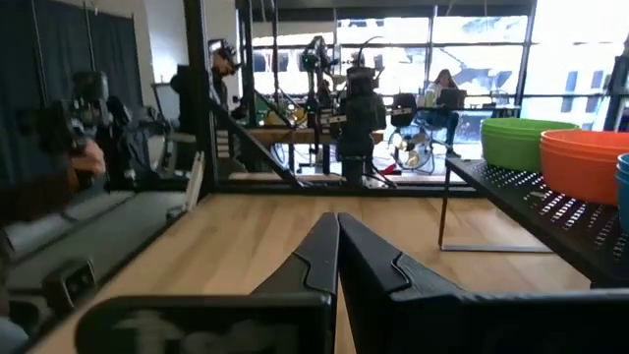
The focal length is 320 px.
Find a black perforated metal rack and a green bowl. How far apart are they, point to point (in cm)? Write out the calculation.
Black perforated metal rack: pixel (575, 226), depth ≈ 26.5 cm
Green bowl: pixel (509, 152), depth ≈ 43.2 cm
Difference in the image plane ≈ 8.8 cm
Depth difference = 43.2 − 26.5 = 16.7 cm
Straight-line distance = √(difference in the image plane² + depth difference²) = √(8.8² + 16.7²) = 18.9 cm
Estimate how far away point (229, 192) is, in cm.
81.3
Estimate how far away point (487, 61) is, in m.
4.317
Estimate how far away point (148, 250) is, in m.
0.536
